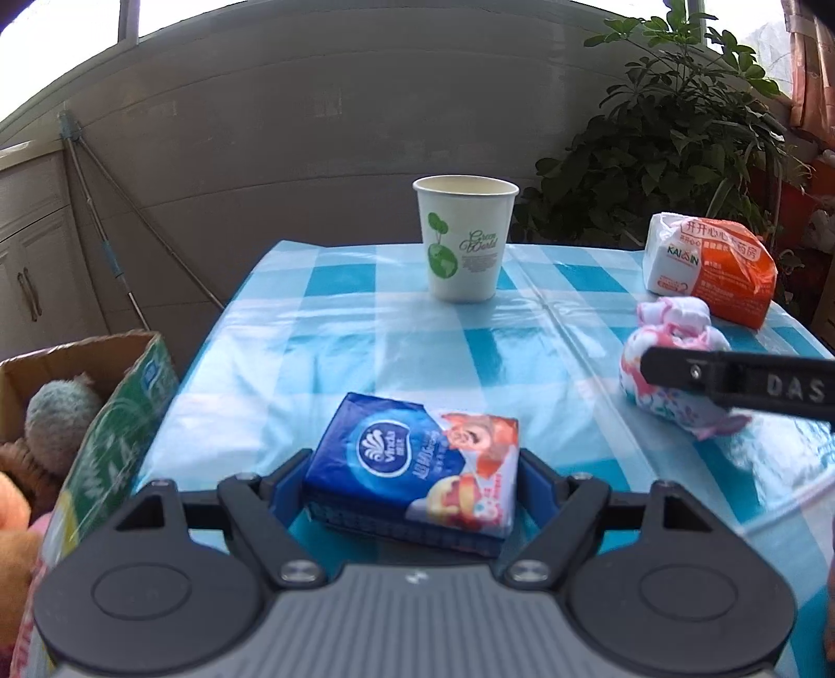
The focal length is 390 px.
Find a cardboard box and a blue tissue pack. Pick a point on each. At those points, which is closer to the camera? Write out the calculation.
Cardboard box: at (131, 373), depth ≈ 18.6 cm
Blue tissue pack: at (395, 469), depth ≈ 12.0 cm
Depths: 12.0 < 18.6
Closer: blue tissue pack
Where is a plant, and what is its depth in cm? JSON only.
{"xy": [688, 125], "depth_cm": 53.0}
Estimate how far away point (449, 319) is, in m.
0.253
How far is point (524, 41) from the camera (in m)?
0.608
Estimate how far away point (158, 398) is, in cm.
21.8
